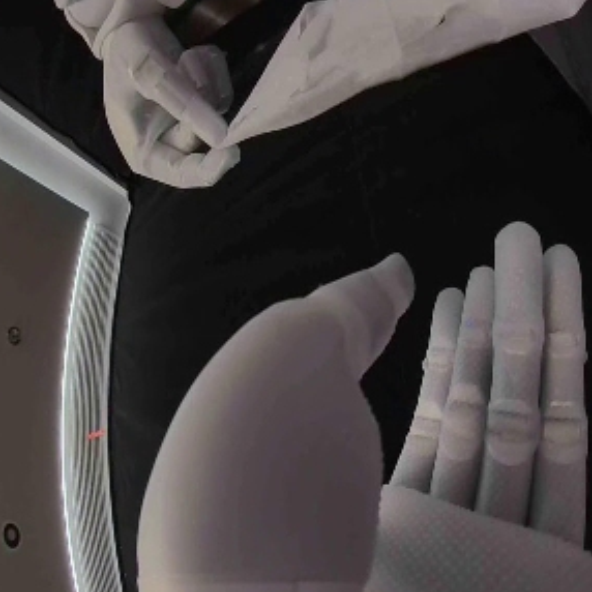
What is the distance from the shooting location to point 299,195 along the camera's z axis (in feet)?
2.635

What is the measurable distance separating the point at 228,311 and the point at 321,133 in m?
0.501

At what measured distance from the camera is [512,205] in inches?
17.95

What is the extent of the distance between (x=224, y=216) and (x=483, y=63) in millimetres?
858

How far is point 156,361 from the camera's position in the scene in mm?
1034

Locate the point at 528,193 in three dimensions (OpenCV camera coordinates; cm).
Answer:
(45.5, -19.4, 43.8)

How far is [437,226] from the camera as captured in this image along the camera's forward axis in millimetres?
549

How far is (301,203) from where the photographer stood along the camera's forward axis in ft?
2.601

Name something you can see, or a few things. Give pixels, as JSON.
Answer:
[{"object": "mask", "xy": [390, 30]}]

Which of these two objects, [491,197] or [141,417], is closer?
[491,197]

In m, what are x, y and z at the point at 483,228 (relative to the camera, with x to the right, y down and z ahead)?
(0.368, -0.125, 0.487)

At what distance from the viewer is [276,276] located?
2.573 feet

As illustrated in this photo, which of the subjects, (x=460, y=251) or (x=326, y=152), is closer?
(x=460, y=251)

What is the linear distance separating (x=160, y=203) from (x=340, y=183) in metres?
0.928

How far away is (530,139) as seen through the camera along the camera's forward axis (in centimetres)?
45.2

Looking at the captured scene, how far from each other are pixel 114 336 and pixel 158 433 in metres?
0.545

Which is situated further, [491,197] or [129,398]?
[129,398]

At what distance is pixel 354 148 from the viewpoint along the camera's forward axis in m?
0.723
